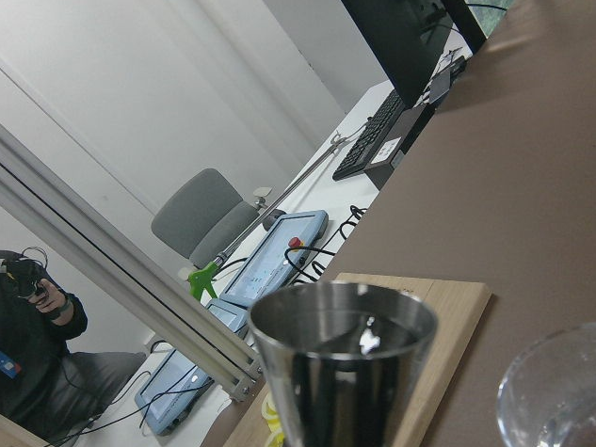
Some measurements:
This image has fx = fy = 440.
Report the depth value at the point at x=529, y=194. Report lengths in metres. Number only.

0.52

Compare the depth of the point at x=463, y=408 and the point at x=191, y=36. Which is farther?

point at x=191, y=36

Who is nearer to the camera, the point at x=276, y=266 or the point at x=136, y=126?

point at x=276, y=266

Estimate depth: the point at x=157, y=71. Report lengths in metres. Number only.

2.48

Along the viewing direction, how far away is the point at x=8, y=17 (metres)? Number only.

2.10

